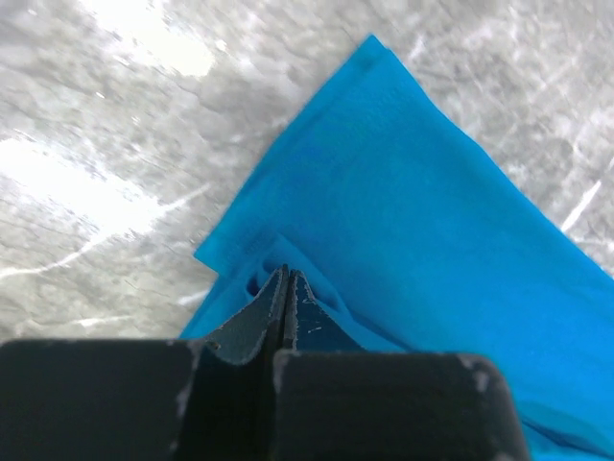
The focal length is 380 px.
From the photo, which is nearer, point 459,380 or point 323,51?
point 459,380

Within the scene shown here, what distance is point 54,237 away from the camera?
0.154 meters

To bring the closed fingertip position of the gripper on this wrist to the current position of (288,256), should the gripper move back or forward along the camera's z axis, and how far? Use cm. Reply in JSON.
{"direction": "forward", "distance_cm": 2.2}

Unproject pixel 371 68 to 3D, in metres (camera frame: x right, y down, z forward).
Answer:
(0.027, -0.067, 0.153)

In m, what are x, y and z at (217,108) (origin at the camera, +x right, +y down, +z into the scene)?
(-0.036, -0.050, 0.151)

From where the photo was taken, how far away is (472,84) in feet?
0.555

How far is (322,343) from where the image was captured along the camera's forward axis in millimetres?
79

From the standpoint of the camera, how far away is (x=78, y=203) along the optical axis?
15.1 centimetres

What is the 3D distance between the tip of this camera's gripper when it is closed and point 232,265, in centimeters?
3.5

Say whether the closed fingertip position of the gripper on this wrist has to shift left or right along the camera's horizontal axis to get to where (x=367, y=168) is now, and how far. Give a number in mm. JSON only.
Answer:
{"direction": "right", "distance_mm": 34}

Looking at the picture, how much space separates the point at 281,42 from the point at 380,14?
0.042m

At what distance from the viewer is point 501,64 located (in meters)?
0.169

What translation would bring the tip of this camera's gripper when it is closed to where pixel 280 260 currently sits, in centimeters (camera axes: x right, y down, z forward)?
(-0.5, -0.5, 2.2)

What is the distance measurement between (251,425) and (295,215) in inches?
4.49

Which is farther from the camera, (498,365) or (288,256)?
(498,365)

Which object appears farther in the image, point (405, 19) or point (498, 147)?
point (498, 147)

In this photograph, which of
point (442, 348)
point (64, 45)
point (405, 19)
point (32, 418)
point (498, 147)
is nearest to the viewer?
point (32, 418)

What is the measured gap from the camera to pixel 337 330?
86mm

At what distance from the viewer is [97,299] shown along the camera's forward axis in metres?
0.166

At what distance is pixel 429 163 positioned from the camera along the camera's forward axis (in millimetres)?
170

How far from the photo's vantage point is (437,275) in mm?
196

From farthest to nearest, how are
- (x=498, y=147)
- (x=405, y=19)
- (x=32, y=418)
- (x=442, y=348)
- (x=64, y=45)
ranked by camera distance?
(x=442, y=348), (x=498, y=147), (x=405, y=19), (x=64, y=45), (x=32, y=418)

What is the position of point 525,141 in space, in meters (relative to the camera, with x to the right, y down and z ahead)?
(0.109, -0.045, 0.185)

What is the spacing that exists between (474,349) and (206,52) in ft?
0.683

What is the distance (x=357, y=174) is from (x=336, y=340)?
0.101 m

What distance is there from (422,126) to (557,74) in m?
0.076

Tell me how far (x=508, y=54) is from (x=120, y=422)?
0.199 m
